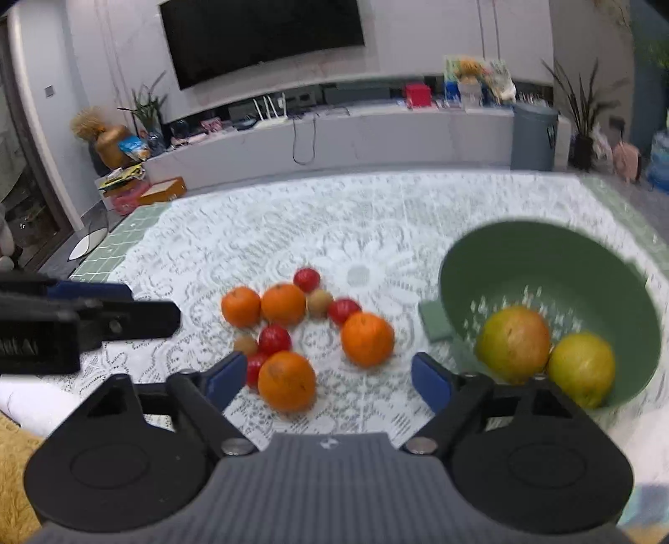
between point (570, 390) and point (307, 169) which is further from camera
Point (307, 169)
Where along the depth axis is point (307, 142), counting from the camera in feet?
Approx. 5.4 feet
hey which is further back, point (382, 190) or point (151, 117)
Point (151, 117)
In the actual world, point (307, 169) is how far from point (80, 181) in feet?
Approx. 6.9 feet
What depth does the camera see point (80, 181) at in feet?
Approx. 6.6 feet
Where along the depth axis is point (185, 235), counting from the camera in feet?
Approx. 1.7 feet
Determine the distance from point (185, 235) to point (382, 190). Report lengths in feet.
Approx. 1.2 feet
